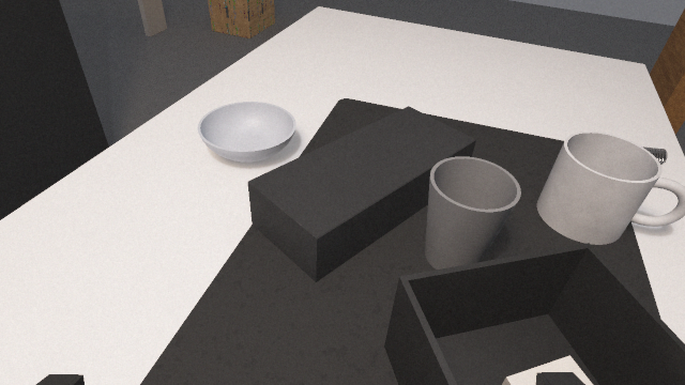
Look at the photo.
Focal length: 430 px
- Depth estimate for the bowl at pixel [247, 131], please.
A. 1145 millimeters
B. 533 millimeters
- B.
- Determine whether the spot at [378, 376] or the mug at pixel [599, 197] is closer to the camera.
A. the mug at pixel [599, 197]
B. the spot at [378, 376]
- B.
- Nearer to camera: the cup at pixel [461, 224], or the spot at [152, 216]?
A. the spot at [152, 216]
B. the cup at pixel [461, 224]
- B.
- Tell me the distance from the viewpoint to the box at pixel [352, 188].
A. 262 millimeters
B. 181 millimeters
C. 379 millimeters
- C.
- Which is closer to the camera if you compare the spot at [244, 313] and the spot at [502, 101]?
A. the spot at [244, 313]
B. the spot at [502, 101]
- A.
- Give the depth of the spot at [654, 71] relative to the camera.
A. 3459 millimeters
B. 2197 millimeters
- B.
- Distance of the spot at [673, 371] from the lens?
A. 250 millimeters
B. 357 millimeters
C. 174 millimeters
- A.
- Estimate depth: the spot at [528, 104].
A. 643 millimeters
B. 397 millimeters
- A.
